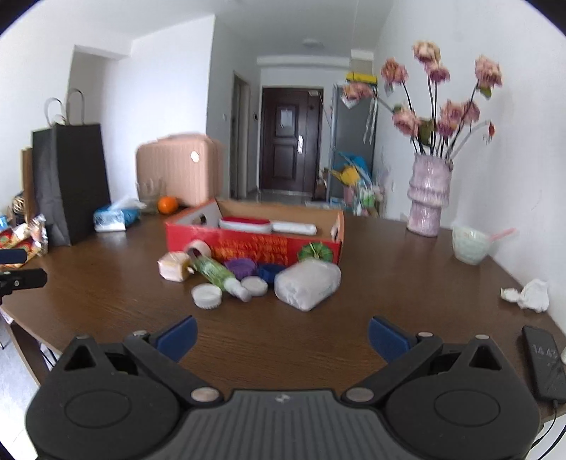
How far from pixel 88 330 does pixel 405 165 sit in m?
1.92

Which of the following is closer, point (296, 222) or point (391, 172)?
point (296, 222)

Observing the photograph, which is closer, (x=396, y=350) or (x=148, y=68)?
(x=396, y=350)

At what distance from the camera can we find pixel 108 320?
11.80 inches

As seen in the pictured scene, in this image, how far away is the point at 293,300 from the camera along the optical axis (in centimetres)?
36.5

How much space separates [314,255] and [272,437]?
39.6 centimetres

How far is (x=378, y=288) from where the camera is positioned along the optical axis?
0.42m

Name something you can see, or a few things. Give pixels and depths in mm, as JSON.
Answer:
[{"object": "pink box", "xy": [172, 265], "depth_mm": 403}, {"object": "red cardboard box", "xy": [247, 243], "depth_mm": 449}, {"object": "green bottle", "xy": [214, 270], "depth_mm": 397}, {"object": "white lid", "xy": [207, 295], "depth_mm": 355}, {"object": "black paper bag", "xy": [69, 184], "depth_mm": 496}, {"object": "red-and-white case", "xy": [244, 222], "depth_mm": 625}]

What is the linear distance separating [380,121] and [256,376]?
10.024 feet

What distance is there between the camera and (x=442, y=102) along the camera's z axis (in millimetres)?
911

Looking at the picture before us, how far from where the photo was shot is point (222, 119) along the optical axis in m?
3.15

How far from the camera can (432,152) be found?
0.63 meters

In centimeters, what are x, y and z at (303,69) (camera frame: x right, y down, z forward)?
(36.6, -352.2, 406.8)

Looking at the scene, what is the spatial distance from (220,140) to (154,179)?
2753 mm

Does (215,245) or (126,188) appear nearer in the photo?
(215,245)

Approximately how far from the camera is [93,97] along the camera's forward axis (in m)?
2.66

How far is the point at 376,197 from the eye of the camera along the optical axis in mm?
2158

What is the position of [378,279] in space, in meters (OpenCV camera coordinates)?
(0.171, 0.042, 0.454)
